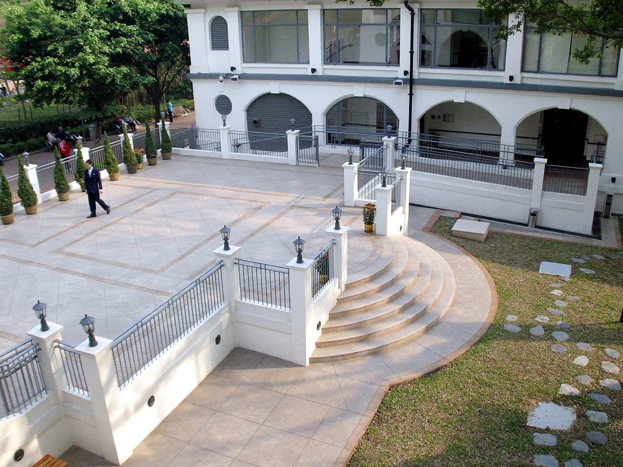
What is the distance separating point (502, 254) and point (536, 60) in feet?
28.4

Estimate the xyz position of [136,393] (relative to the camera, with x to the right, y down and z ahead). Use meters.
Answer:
(-2.82, 2.58, 9.27)

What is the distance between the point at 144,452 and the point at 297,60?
19.2 metres

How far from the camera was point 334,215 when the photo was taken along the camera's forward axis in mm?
11607

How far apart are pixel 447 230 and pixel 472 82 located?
6892 millimetres

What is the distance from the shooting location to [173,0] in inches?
1106

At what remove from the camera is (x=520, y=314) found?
13422mm

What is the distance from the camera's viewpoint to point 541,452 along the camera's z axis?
9.20 m

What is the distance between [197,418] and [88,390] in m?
2.03

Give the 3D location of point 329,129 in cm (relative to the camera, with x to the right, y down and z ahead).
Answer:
(76, -447, 2500)

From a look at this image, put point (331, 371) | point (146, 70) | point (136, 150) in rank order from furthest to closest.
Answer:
point (146, 70), point (136, 150), point (331, 371)

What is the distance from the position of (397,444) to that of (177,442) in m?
3.59

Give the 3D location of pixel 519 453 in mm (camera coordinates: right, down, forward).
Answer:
(3286, 3470, 9168)

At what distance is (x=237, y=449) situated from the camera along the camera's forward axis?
9303 mm

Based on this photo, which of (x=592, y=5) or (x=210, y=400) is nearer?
(x=210, y=400)

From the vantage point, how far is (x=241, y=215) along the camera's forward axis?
16.4 m

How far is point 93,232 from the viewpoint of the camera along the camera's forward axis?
15.8m

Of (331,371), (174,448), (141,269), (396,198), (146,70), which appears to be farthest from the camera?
(146,70)

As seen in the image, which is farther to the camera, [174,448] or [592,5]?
[592,5]

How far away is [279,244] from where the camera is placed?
46.7 feet

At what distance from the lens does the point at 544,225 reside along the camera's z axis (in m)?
19.1

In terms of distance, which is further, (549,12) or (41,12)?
(41,12)

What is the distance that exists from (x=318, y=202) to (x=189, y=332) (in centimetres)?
763
